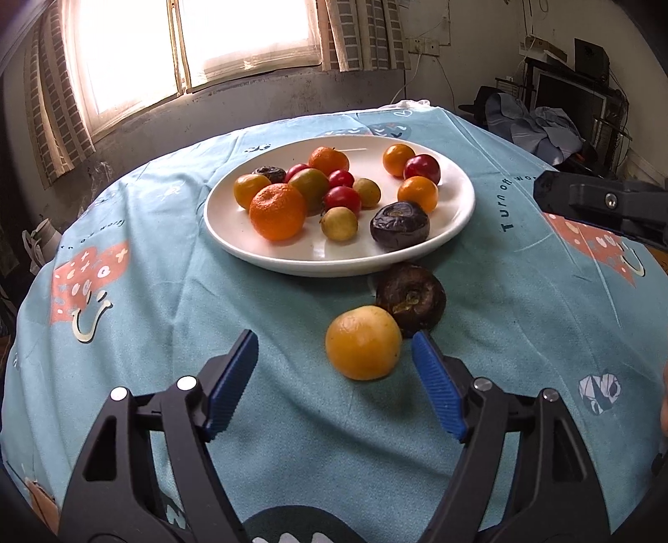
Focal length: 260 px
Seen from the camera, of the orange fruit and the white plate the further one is the white plate.
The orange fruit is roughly 0.038 m across.
